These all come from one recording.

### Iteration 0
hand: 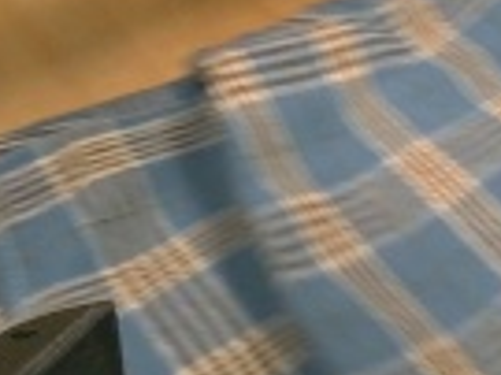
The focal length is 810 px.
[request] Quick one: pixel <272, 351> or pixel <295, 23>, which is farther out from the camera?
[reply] My answer is pixel <295, 23>.
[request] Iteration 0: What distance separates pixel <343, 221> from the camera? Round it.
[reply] Estimated at 19 centimetres.

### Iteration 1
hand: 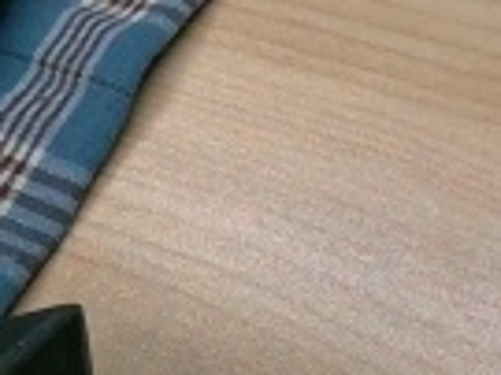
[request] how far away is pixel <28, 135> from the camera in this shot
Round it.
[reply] The depth is 13 centimetres.
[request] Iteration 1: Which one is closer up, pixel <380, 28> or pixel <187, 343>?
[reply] Pixel <187, 343> is closer to the camera.
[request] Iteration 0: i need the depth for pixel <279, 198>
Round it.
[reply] 19 centimetres or so.
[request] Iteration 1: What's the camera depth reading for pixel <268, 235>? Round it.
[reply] 12 centimetres.
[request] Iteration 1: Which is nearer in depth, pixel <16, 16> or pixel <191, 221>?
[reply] That's pixel <191, 221>.
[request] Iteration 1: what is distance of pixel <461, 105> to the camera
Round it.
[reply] Approximately 12 centimetres.
